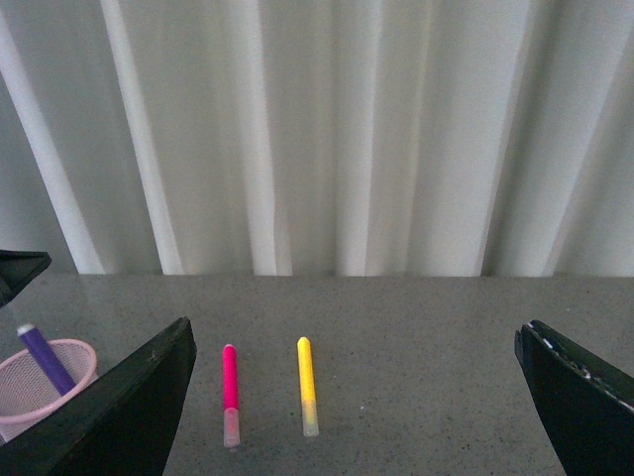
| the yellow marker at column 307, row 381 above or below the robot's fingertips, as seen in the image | below |
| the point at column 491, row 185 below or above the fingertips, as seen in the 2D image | above |
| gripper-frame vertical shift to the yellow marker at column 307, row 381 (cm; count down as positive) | 29.0 |
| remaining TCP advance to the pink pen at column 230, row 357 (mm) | 268 |
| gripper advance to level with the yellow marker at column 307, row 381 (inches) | 9.1 |
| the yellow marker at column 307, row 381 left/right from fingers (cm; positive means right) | -2.0 |
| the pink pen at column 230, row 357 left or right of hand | left |
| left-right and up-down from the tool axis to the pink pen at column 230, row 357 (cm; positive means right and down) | (-11.5, 29.1) |
